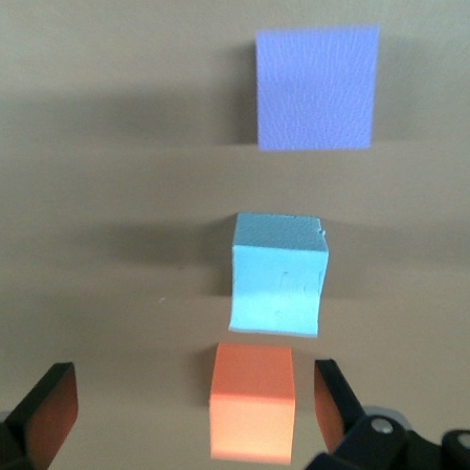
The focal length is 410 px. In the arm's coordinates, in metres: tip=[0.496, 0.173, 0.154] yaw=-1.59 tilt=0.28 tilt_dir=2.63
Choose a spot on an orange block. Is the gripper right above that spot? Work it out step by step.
Orange block: at (250, 402)
Where the gripper would land: (233, 226)
Offset right in the image ~ 0.018 m
Offset up in the image ~ -0.119 m
Image right, in the arm's axes = (cos(yaw), sin(yaw)) = (cos(-1.59), sin(-1.59)) = (-0.019, -1.000)
Image up, in the arm's axes = (-sin(yaw), cos(yaw)) = (1.000, -0.019)
Move = offset right * image right + offset up * image up = 0.018 * (-0.019, -1.000) + (-0.119) * (1.000, -0.019) = (-0.119, -0.016) m
Target = tip + move = (0.496, 0.173) + (-0.119, -0.016) = (0.377, 0.157) m
Distance to move = sqrt((-0.119)**2 + (-0.016)**2) = 0.120 m
Lined up (within 0.02 m)? 0.120 >= 0.02, so no
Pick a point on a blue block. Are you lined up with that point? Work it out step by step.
Blue block: at (276, 272)
Where the gripper would land: (233, 226)
Offset right in the image ~ 0.033 m
Offset up in the image ~ -0.002 m
Image right, in the arm's axes = (cos(yaw), sin(yaw)) = (cos(-1.59), sin(-1.59)) = (-0.019, -1.000)
Image up, in the arm's axes = (-sin(yaw), cos(yaw)) = (1.000, -0.019)
Move = offset right * image right + offset up * image up = 0.033 * (-0.019, -1.000) + (-0.002) * (1.000, -0.019) = (-0.003, -0.033) m
Target = tip + move = (0.496, 0.173) + (-0.003, -0.033) = (0.493, 0.140) m
Distance to move = sqrt((-0.003)**2 + (-0.033)**2) = 0.033 m
Lined up (within 0.02 m)? 0.033 >= 0.02, so no
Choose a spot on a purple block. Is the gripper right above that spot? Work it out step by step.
Purple block: at (316, 87)
Where the gripper would land: (233, 226)
Offset right in the image ~ 0.050 m
Offset up in the image ~ 0.103 m
Image right, in the arm's axes = (cos(yaw), sin(yaw)) = (cos(-1.59), sin(-1.59)) = (-0.019, -1.000)
Image up, in the arm's axes = (-sin(yaw), cos(yaw)) = (1.000, -0.019)
Move = offset right * image right + offset up * image up = 0.050 * (-0.019, -1.000) + 0.103 * (1.000, -0.019) = (0.102, -0.052) m
Target = tip + move = (0.496, 0.173) + (0.102, -0.052) = (0.598, 0.121) m
Distance to move = sqrt(0.102**2 + (-0.052)**2) = 0.114 m
Lined up (within 0.02 m)? 0.114 >= 0.02, so no
